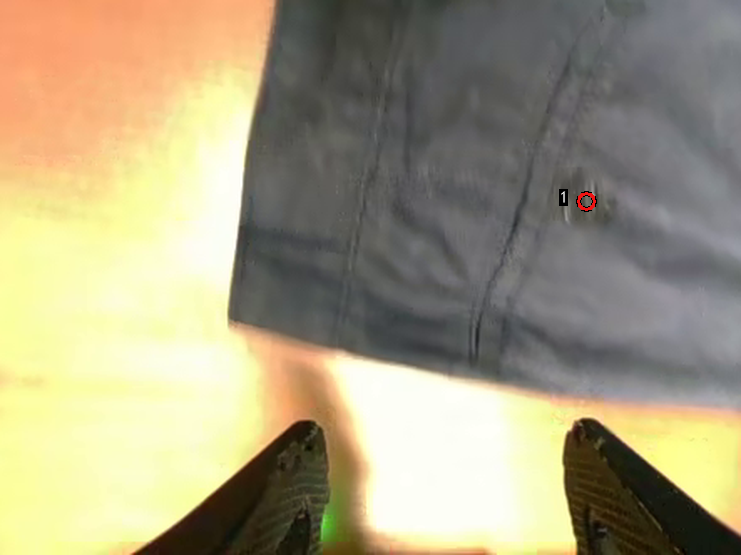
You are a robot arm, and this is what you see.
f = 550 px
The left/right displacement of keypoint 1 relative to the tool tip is 5.4 cm right.
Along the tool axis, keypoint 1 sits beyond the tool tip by 12.7 cm.
